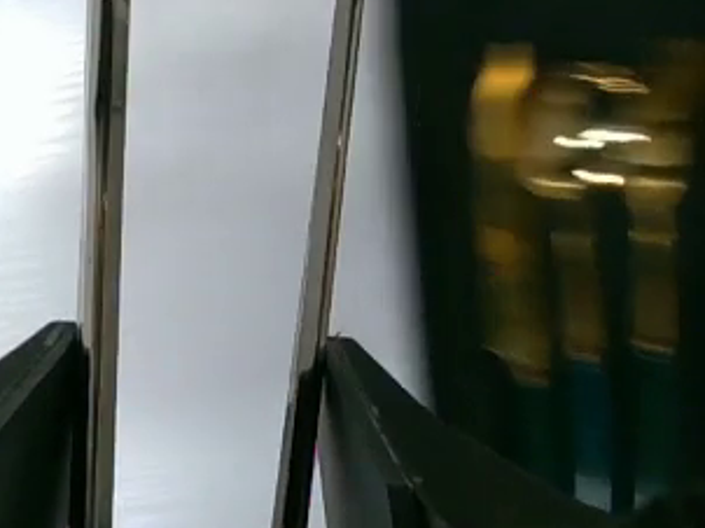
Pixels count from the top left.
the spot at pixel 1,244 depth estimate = 11.4 inches
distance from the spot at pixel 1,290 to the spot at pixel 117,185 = 2.0 inches
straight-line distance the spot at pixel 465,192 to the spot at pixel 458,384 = 2.7 inches
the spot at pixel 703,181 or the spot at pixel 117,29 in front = the spot at pixel 117,29
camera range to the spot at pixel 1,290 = 11.5 inches
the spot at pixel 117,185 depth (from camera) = 11.7 inches
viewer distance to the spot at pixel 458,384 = 13.1 inches
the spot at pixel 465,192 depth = 12.6 inches
